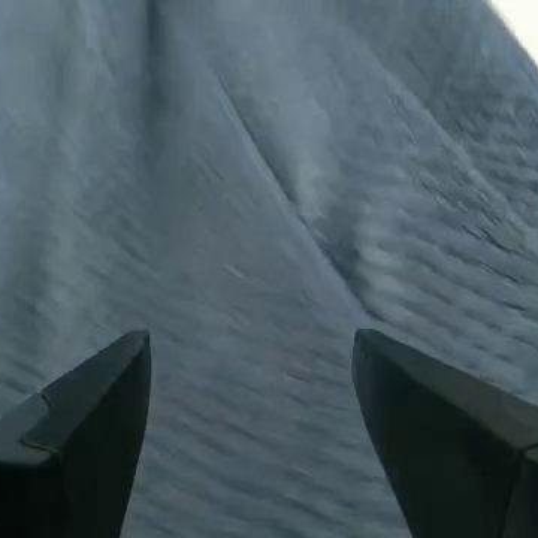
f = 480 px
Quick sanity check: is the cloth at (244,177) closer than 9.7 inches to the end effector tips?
Yes

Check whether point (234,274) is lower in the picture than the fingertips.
No

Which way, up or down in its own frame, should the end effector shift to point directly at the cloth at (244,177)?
Up

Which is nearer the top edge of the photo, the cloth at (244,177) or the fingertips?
The cloth at (244,177)

